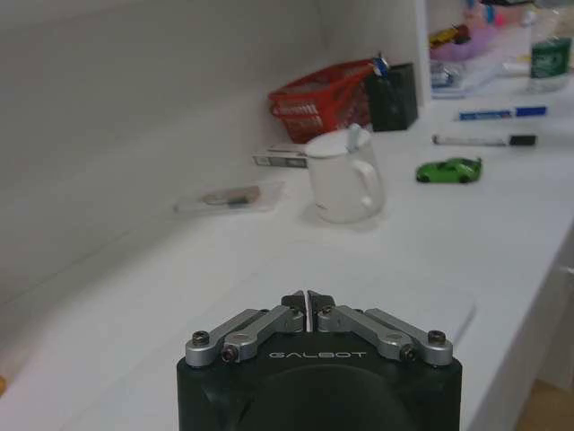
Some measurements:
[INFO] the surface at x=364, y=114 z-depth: 718 millimetres
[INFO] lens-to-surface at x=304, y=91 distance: 809 millimetres
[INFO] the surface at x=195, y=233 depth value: 541 millimetres
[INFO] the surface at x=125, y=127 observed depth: 585 millimetres
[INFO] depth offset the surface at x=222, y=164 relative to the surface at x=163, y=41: 127 millimetres
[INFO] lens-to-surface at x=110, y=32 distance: 544 millimetres
